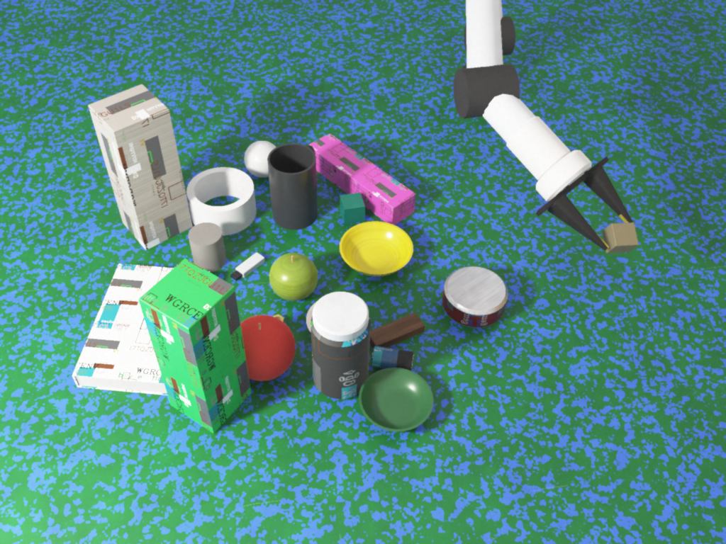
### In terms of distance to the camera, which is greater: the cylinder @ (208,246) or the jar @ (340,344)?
cylinder

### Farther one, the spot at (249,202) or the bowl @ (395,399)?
spot at (249,202)

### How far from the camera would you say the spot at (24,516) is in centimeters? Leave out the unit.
82

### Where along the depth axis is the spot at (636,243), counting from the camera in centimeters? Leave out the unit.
94

